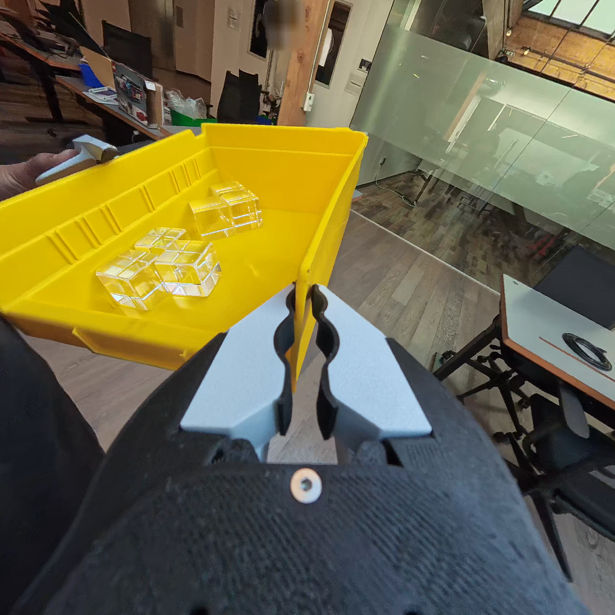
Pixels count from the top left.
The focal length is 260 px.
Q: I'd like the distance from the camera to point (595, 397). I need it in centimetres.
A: Roughly 104.8 cm.
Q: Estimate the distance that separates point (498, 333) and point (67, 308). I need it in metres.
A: Roughly 1.777 m.
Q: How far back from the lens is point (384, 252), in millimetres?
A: Roughly 3195 mm.
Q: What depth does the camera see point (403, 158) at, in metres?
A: Roughly 3.460 m.
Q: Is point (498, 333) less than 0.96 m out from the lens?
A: No.
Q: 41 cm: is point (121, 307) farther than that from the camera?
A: No.
